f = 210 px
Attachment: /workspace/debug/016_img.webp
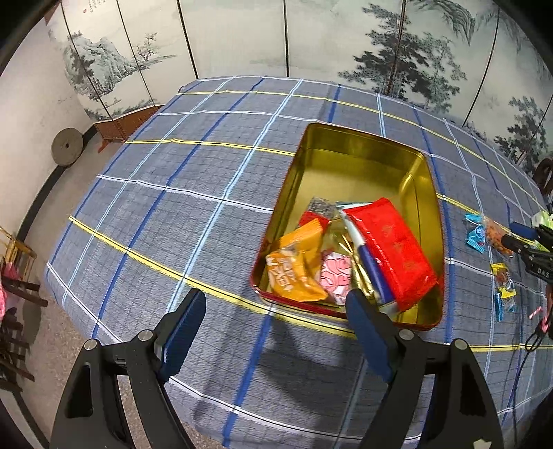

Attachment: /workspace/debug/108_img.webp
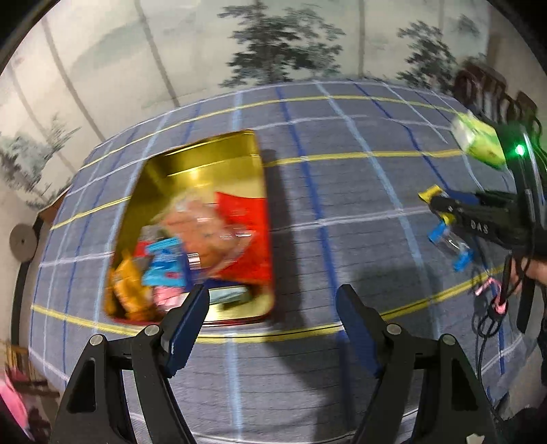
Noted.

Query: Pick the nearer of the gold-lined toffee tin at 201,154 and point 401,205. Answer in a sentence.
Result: Pretty sure it's point 401,205.
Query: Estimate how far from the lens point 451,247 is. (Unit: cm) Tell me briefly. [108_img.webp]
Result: Maybe 17.8 centimetres.
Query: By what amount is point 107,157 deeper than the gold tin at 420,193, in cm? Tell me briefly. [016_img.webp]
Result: Close to 117.8 centimetres.
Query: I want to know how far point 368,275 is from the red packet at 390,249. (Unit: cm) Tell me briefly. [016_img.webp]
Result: roughly 3.2 centimetres
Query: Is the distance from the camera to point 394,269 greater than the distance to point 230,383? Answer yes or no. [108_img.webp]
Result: Yes
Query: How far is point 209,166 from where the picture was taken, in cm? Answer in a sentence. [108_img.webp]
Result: Its depth is about 29.7 centimetres.
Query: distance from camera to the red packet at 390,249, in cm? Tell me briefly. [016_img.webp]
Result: Looks like 16.5 centimetres.
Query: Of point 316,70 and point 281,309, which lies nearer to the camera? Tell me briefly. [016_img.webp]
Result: Closer: point 281,309
